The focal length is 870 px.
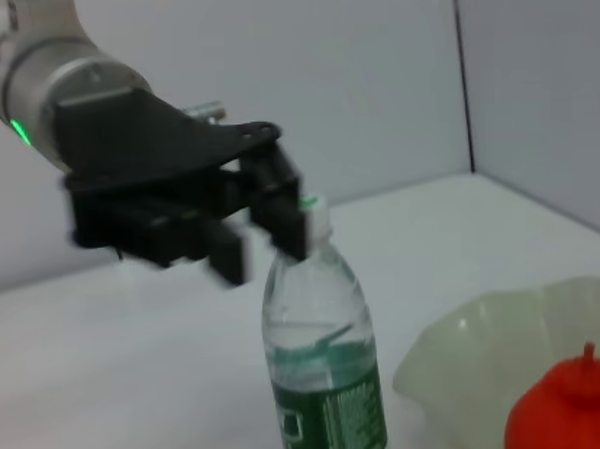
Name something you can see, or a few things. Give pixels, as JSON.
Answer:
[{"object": "clear plastic water bottle", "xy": [328, 396]}]

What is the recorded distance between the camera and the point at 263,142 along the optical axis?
15.79 inches

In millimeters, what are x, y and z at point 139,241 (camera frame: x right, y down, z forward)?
(-65, 7, 363)

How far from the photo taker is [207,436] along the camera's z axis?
0.583m

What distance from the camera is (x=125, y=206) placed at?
1.212 feet

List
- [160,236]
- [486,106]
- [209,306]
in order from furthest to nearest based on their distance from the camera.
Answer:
[486,106] → [209,306] → [160,236]

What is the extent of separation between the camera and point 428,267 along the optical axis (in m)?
0.771

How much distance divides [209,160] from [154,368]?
1.089 ft

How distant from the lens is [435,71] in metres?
0.936

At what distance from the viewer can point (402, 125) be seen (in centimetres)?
94.5

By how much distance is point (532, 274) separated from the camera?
0.727 metres

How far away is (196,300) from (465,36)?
402mm

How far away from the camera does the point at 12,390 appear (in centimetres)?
68.4

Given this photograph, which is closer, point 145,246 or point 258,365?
point 145,246

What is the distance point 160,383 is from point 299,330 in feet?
0.774

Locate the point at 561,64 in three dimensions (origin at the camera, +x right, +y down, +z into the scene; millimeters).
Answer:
(232, -142, 764)

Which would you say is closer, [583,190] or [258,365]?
[258,365]

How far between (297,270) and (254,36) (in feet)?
1.537
